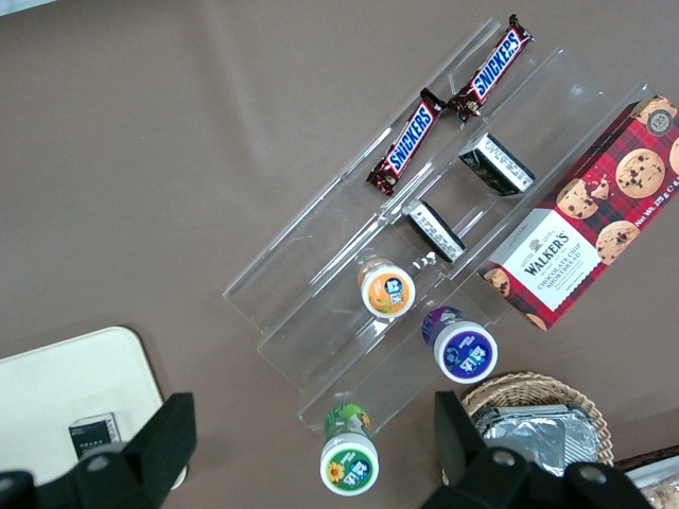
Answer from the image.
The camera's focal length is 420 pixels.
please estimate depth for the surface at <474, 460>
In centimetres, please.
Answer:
Depth: 10.1 centimetres.
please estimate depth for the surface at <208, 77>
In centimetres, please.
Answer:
Depth: 55.4 centimetres.
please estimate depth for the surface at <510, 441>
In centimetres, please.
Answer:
Depth: 52.8 centimetres.
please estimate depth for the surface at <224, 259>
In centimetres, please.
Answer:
Depth: 57.3 centimetres.
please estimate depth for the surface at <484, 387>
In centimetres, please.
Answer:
Depth: 57.7 centimetres.
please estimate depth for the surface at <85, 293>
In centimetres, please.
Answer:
Depth: 57.2 centimetres.
